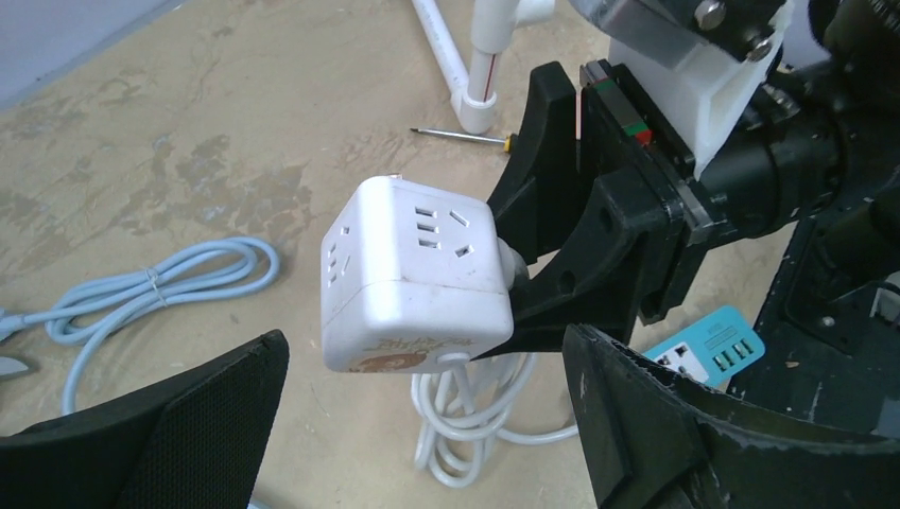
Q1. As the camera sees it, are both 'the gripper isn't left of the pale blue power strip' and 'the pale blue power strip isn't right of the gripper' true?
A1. no

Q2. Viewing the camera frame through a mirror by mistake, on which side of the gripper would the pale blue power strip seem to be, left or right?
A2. left

